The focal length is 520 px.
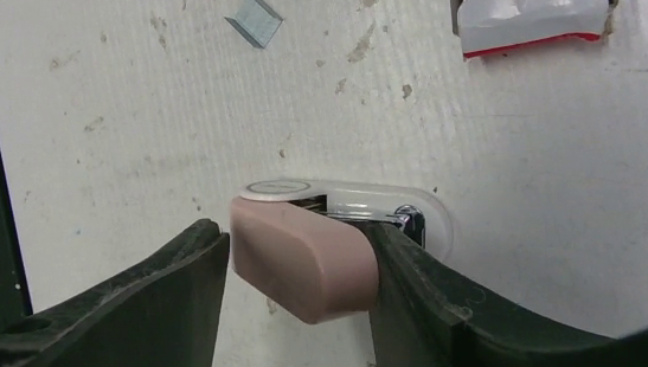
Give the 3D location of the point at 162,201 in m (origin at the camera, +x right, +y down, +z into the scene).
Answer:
(-0.068, 0.008, 0.214)

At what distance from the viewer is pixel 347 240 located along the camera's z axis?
12.6cm

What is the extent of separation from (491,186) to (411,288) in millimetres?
67

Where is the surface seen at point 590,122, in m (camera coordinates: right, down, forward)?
(0.071, -0.016, 0.138)

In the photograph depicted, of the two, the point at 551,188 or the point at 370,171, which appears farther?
the point at 370,171

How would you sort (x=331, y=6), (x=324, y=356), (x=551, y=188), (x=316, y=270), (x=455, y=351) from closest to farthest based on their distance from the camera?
(x=455, y=351) < (x=316, y=270) < (x=551, y=188) < (x=331, y=6) < (x=324, y=356)

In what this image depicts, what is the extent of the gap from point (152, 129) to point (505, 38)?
14.3 centimetres

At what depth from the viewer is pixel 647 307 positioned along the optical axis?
0.454 feet

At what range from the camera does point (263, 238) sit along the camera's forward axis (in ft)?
0.46

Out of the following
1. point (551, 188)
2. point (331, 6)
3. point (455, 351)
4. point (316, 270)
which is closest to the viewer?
point (455, 351)

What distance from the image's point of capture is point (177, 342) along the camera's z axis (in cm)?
9.7

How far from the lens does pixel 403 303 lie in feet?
0.34

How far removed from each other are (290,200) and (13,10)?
186 millimetres

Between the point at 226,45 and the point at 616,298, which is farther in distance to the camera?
the point at 226,45

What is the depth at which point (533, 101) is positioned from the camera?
0.472ft

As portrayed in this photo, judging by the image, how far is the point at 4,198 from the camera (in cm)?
27.1

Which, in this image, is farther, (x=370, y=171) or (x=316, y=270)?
(x=370, y=171)

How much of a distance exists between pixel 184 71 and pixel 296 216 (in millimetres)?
93

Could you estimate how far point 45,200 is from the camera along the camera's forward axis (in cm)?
25.2

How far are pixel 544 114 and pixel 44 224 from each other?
0.766 feet

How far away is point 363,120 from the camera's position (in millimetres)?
168

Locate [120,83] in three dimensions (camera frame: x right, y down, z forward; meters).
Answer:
(-0.088, -0.043, 0.216)

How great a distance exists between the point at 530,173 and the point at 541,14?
0.147ft
